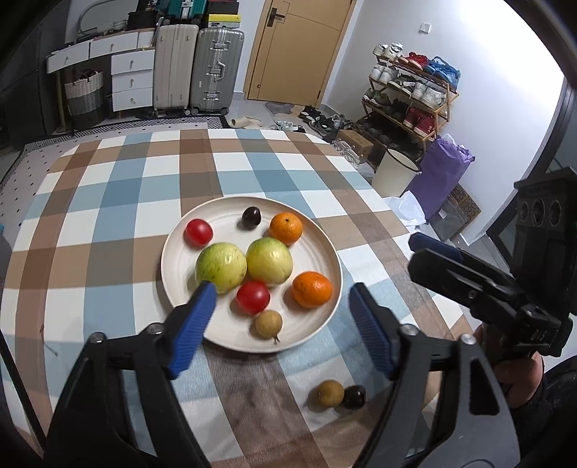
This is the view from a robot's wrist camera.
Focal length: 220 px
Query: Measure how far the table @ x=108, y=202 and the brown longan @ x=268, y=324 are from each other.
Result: Approximately 11 in.
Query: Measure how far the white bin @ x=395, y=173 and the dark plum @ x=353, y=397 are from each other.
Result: Approximately 49 in.
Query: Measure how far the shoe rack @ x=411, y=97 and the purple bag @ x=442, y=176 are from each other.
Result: Approximately 21 in.
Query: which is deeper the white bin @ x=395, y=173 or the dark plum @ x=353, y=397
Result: Looks like the white bin.
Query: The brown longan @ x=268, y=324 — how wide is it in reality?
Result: Around 1 in across.
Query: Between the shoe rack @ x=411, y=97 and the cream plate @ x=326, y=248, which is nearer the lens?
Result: The cream plate, by the look of it.
